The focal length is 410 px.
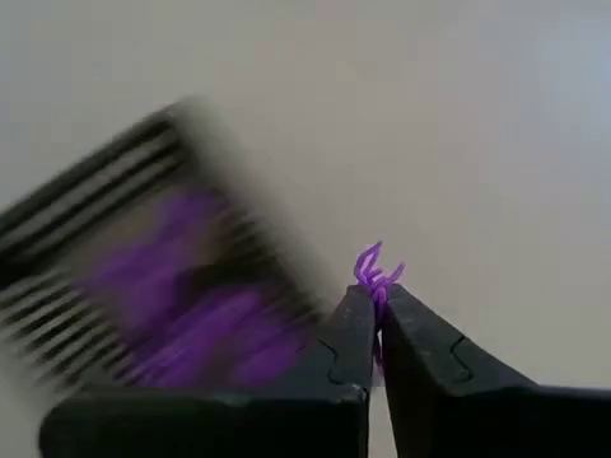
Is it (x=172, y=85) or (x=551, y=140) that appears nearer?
(x=172, y=85)

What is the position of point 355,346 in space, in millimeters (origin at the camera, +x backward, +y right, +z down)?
(-70, 9, 20)

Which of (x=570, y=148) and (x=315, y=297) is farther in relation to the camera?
(x=570, y=148)

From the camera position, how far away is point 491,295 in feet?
0.821

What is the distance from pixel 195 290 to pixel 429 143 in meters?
0.157

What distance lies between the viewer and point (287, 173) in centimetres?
22.0

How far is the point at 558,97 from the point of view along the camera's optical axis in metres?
0.269

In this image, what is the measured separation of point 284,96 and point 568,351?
0.243m

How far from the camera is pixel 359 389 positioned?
0.060m

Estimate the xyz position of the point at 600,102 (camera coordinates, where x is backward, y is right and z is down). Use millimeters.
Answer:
(-278, 205, -88)

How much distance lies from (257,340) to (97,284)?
0.078 metres

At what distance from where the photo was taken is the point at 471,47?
25.3 centimetres

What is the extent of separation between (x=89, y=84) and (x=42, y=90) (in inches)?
0.77

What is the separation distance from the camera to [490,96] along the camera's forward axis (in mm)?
256

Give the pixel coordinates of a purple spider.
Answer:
[373,272]

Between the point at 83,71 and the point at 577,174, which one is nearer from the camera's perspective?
the point at 83,71

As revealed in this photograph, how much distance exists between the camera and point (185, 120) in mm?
206

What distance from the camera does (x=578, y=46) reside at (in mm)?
274
